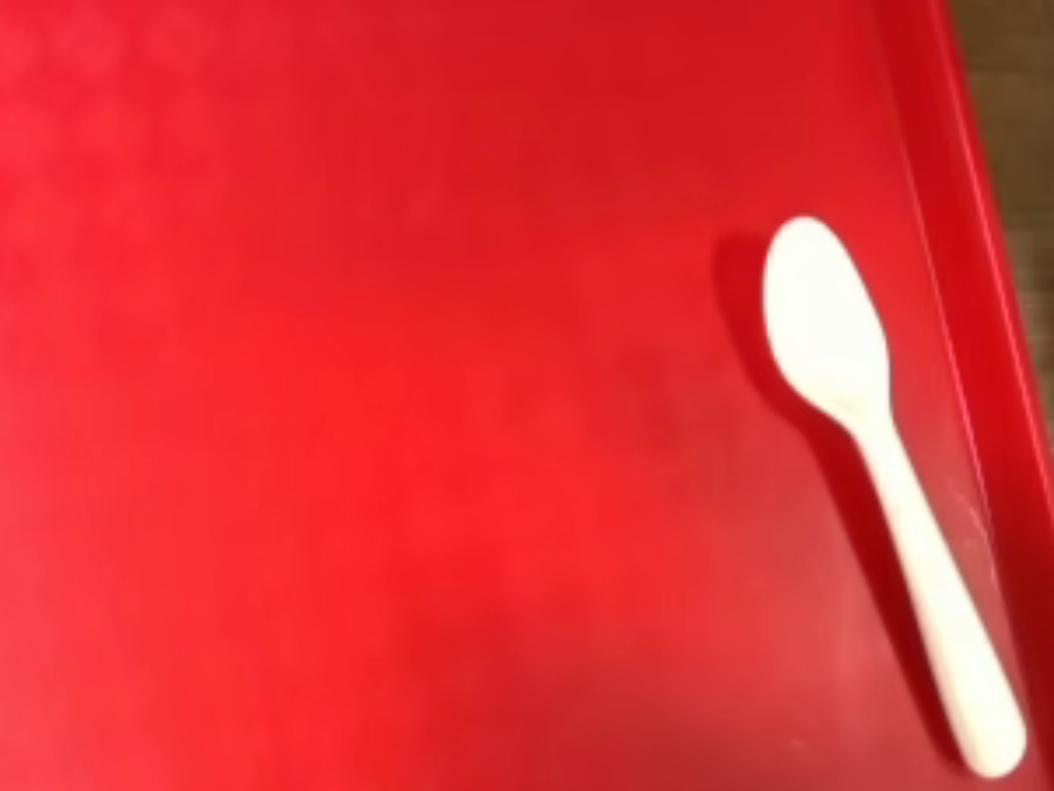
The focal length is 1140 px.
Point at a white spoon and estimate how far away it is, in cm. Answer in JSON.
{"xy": [824, 330], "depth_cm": 29.5}
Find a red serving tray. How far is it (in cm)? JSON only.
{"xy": [271, 526], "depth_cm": 24.7}
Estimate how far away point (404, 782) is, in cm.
25.6
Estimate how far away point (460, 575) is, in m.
0.263
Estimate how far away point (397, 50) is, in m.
0.262
